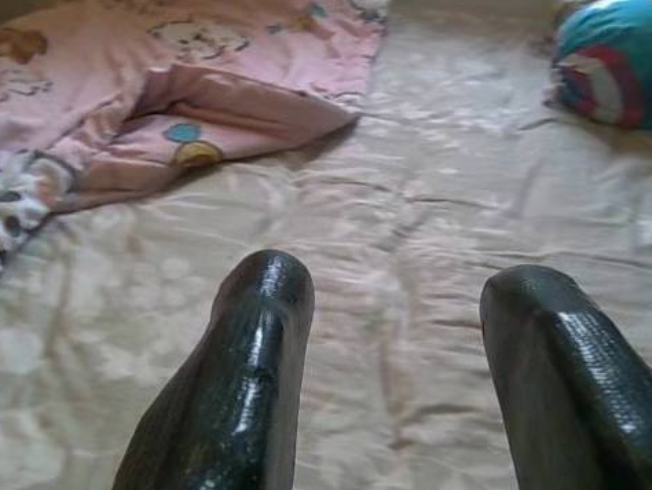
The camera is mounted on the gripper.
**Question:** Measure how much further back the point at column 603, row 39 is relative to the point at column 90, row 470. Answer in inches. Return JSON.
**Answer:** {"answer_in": 16.9}

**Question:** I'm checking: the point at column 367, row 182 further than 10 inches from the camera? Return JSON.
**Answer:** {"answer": true}

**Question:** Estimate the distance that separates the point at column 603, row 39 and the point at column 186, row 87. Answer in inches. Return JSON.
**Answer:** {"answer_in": 23.7}

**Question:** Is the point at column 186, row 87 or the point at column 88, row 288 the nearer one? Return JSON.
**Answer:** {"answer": "point at column 88, row 288"}

